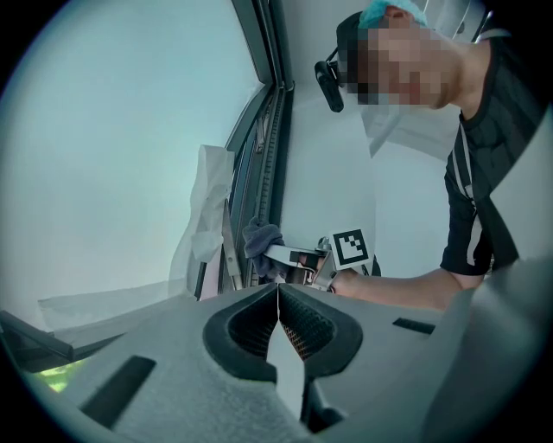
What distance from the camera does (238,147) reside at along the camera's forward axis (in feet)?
1.079

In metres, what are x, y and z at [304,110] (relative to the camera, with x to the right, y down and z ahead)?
(0.100, -0.399, 0.386)

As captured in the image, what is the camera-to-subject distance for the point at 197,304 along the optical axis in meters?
0.066

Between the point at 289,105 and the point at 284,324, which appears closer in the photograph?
the point at 284,324

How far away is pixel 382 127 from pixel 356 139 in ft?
2.804

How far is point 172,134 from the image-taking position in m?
0.173

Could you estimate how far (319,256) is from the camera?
8.29 inches

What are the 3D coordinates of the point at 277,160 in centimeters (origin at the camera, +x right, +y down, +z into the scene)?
(0.2, -16.8, 34.8)

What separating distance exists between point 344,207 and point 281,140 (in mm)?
264

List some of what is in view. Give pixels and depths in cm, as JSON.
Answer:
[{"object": "cloth", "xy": [260, 242], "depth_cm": 24.5}]

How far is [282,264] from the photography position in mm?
243

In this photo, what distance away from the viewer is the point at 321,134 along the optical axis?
0.359 m

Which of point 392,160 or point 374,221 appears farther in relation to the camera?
point 392,160

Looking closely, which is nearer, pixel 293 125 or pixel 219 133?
pixel 219 133

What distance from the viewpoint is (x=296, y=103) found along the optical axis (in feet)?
1.303

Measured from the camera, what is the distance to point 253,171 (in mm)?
343

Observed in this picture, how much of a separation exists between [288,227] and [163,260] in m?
0.301

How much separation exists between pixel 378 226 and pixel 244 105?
158.6cm
